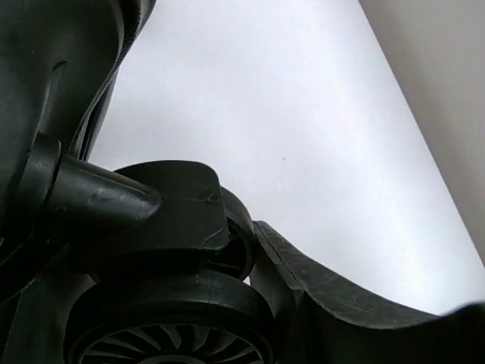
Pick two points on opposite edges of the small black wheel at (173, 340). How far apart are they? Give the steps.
Actual size ≈ 5.0 cm
Endpoints: (63, 353), (271, 329)
Size in pixels = √((271 - 63)² + (353 - 329)²) = 209 px
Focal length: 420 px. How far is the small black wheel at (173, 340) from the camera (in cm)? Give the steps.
Depth = focal length · actual size / size in pixels = 420 · 5.0 / 209 = 10.0 cm
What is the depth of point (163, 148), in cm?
35.4
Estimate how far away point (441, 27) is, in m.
0.62
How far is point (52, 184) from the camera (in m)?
0.09
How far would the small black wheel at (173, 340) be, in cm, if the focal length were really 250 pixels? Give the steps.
Depth = focal length · actual size / size in pixels = 250 · 5.0 / 209 = 6.0 cm
